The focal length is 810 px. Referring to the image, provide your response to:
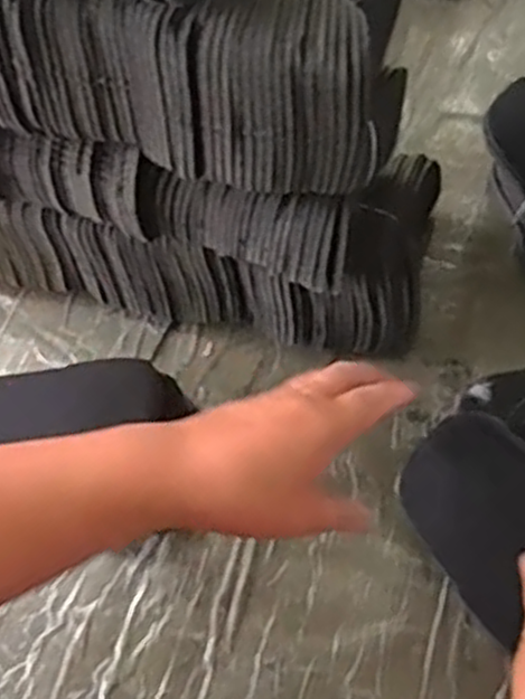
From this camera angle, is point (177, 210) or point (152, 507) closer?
point (152, 507)

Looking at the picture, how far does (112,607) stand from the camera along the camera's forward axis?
54.0 cm

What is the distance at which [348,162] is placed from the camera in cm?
41.3

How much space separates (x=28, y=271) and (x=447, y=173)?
13.31 inches

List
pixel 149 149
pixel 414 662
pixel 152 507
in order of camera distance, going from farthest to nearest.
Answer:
pixel 414 662
pixel 149 149
pixel 152 507

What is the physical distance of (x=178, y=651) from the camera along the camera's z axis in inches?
20.66

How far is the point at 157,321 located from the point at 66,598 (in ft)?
0.682

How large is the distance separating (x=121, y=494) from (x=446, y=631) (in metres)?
0.254

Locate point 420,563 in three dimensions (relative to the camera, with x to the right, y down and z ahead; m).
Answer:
(0.104, 0.140, 0.531)

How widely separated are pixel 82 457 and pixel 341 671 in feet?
0.782

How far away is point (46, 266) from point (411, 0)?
41.0 cm

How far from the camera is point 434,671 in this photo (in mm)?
506

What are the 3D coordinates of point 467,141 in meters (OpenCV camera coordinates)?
(0.170, -0.173, 0.659)

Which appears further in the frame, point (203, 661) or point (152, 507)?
point (203, 661)

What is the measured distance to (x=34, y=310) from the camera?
25.11 inches

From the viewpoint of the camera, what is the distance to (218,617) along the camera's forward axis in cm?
53.2

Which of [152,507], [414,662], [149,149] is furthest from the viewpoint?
[414,662]

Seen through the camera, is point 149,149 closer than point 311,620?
Yes

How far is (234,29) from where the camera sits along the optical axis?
0.368 metres

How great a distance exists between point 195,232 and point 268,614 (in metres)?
0.250

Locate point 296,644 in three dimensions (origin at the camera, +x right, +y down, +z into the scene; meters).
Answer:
(0.022, 0.187, 0.521)

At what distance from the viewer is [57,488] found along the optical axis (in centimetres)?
37.1

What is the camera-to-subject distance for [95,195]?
1.640ft
